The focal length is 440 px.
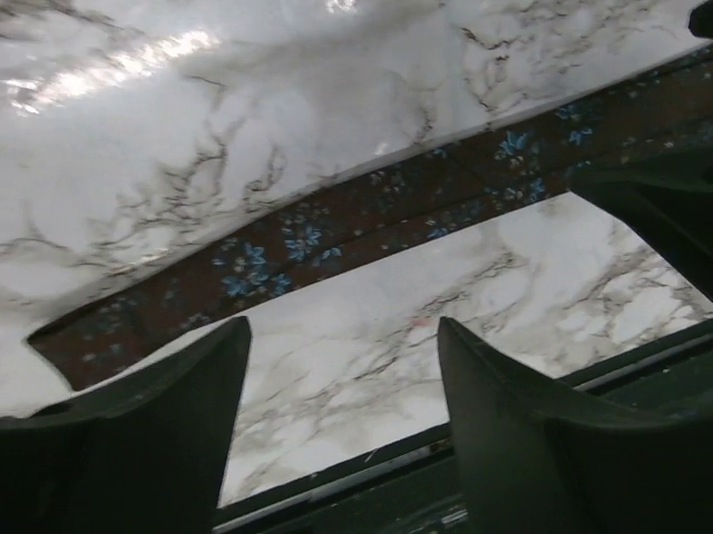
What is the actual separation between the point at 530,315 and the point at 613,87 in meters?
0.144

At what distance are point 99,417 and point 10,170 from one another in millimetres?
178

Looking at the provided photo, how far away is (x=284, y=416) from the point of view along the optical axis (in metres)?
0.279

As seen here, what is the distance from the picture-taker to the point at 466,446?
0.108 metres

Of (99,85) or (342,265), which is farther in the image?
(342,265)

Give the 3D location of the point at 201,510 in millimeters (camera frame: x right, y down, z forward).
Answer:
(-37, 56, 102)

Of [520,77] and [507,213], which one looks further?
[507,213]

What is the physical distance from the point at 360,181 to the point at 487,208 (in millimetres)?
77

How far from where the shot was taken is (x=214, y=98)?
196 millimetres

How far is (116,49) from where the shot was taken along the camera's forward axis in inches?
7.07

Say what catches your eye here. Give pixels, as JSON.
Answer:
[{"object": "tie", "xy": [333, 228]}]

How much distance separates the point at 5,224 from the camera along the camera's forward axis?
0.643 ft

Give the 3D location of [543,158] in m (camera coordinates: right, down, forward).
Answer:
(0.099, -0.061, 0.234)

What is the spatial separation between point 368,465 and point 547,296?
0.573ft

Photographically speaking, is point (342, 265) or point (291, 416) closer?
point (342, 265)

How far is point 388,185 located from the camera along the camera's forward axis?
21.9cm

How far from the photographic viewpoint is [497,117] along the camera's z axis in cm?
23.1

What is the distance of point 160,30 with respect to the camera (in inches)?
7.11
